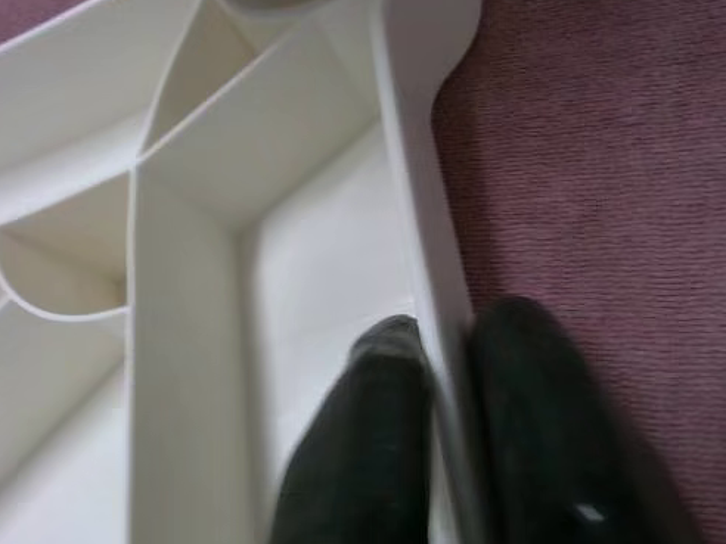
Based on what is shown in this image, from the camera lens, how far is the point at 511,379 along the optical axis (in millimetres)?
70

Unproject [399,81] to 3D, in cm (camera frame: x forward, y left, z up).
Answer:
(11.7, -0.7, 3.8)

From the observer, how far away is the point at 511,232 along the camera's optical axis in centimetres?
11.8

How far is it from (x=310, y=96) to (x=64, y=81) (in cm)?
9.5

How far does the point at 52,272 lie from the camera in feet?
0.503

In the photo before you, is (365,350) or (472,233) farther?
(472,233)

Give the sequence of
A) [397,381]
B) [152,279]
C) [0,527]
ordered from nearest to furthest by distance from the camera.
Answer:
[397,381], [152,279], [0,527]

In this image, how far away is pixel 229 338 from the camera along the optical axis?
0.143m

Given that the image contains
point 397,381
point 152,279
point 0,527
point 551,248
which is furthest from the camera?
point 0,527

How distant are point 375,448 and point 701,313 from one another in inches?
2.67

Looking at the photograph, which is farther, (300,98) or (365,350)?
(300,98)

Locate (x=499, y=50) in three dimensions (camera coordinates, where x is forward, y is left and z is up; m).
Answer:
(0.136, -0.032, 0.051)

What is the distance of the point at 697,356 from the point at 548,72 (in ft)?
0.225

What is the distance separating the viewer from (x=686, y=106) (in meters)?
0.112

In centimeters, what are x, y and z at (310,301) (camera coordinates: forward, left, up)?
(13.8, 1.2, -0.7)

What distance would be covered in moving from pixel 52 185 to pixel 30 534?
0.109 metres

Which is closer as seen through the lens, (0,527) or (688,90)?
(688,90)

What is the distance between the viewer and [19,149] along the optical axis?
0.662ft

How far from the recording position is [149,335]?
0.128m

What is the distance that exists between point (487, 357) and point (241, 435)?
75 millimetres

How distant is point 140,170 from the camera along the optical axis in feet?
0.450

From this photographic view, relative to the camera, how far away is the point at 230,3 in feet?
0.419

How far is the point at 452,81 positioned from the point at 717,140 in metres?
0.060
